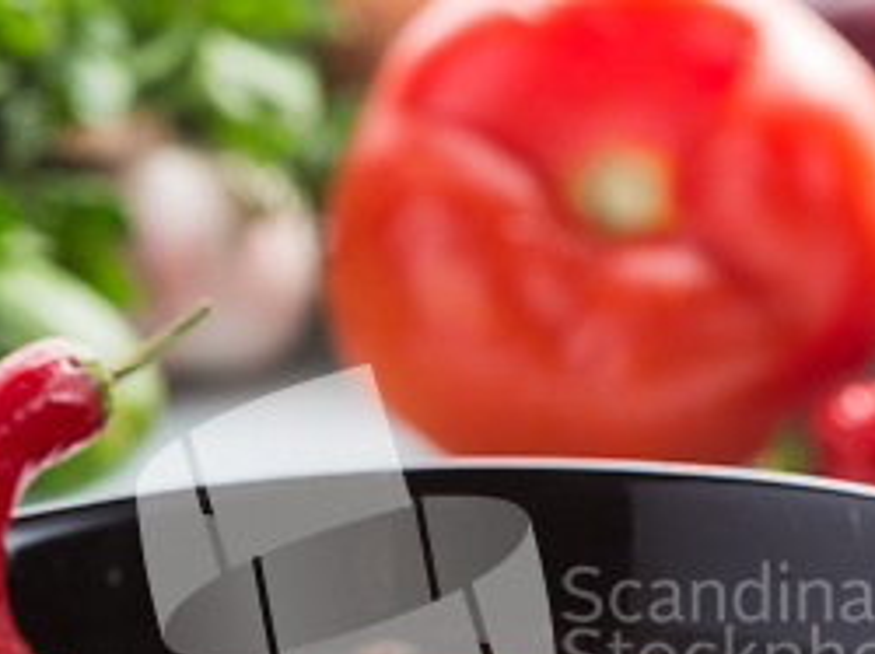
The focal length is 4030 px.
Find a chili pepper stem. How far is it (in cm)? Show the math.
Position in the image: (141, 351)
Endpoints: (92, 379), (208, 309)
Apparent size = √((208 − 92)² + (379 − 309)²) = 135 px
True size ≈ 1.4 cm
Depth = focal length × true size ÷ apparent size = 4030 × 1.4 ÷ 135 = 41.8 cm
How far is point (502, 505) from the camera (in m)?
0.428
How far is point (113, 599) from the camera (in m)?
0.424
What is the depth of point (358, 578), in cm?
43.4
